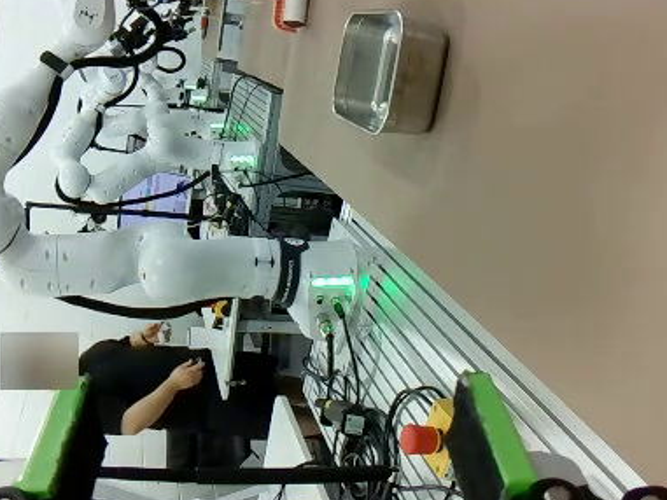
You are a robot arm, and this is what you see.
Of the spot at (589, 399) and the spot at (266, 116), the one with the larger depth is the spot at (266, 116).
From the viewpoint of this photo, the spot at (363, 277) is 113.1 centimeters away.
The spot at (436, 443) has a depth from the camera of 72.0 centimeters.
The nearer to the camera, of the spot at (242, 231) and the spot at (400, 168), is the spot at (400, 168).
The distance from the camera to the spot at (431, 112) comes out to 62.2 centimeters.
